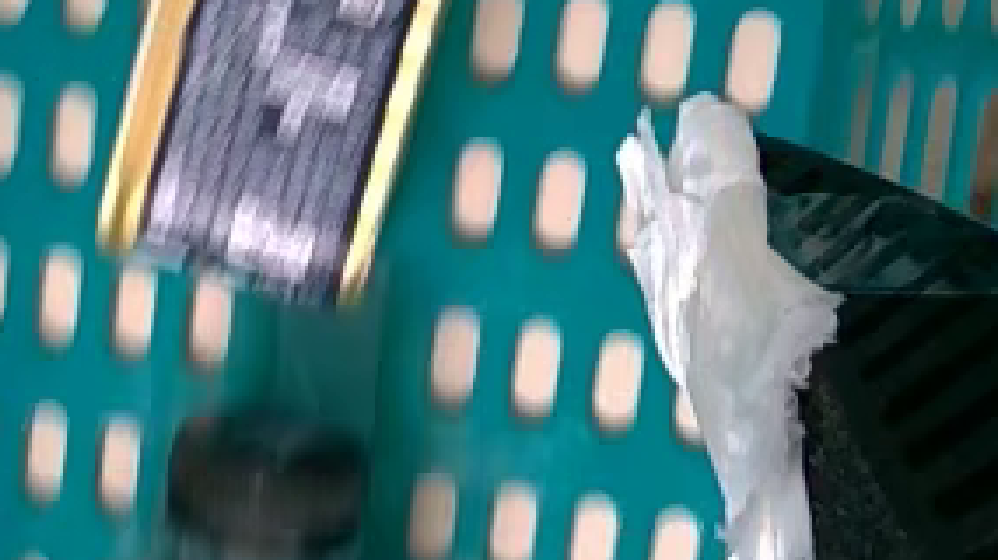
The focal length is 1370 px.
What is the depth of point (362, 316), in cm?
30.1
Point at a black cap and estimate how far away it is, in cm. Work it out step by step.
Position in the image: (260, 481)
Edge pixels: (168, 467), (361, 500)
Size in the image = √((361 - 168)² + (500 - 467)²) = 196 px
Physical size ≈ 3.8 cm
Depth = focal length · physical size / size in the image = 1370 · 3.8 / 196 = 26.6 cm
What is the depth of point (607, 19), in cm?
28.7
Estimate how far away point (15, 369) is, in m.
0.316
